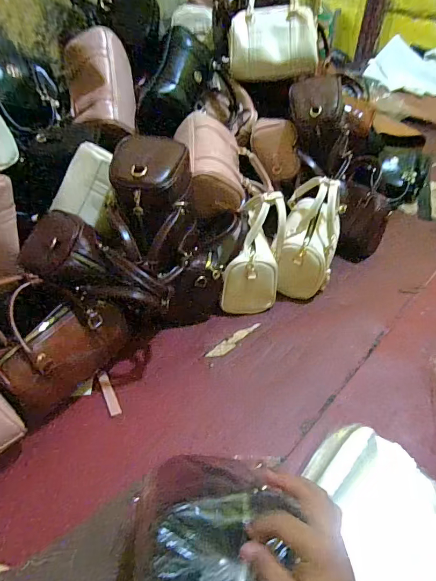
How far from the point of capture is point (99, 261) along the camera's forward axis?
0.650 meters

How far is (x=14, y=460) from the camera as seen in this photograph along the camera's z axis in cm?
60.9

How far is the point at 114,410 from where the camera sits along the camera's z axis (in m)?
0.671

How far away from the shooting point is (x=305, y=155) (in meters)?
0.918

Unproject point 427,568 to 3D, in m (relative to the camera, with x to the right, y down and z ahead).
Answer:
(0.289, 0.384, 0.471)

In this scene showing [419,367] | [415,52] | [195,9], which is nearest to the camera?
[419,367]

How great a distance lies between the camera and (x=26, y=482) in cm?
58.8

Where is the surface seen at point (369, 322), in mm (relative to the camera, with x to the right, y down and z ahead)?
(347, 75, 822)

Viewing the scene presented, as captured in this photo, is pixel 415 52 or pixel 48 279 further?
pixel 415 52

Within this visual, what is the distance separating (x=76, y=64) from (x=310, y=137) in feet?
1.936

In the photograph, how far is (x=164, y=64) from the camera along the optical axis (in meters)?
0.978

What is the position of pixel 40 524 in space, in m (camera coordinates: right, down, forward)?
(-0.248, 0.333, 0.547)

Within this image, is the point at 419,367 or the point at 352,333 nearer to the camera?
the point at 419,367

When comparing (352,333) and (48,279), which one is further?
(352,333)

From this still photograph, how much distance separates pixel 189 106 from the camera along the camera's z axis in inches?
39.07

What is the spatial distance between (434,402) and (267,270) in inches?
16.30

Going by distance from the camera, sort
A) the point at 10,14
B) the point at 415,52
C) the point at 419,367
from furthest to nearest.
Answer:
1. the point at 415,52
2. the point at 10,14
3. the point at 419,367

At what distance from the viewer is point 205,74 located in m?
1.052

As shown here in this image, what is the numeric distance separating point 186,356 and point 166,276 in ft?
0.549

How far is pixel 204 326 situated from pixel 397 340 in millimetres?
417

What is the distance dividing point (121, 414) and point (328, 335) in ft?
1.464

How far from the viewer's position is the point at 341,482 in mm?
524

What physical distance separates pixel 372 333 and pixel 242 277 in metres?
0.314
